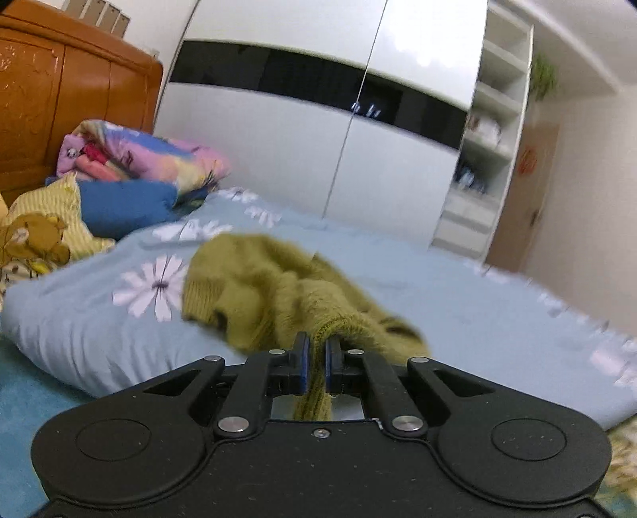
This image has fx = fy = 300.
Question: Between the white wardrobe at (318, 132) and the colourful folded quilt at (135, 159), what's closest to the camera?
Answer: the colourful folded quilt

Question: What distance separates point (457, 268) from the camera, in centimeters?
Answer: 103.6 cm

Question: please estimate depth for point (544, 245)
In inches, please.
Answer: 88.8 in

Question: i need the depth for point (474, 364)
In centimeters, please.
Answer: 38.7 cm

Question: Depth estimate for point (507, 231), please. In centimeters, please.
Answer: 278.7 cm

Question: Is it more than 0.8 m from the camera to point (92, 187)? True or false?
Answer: false

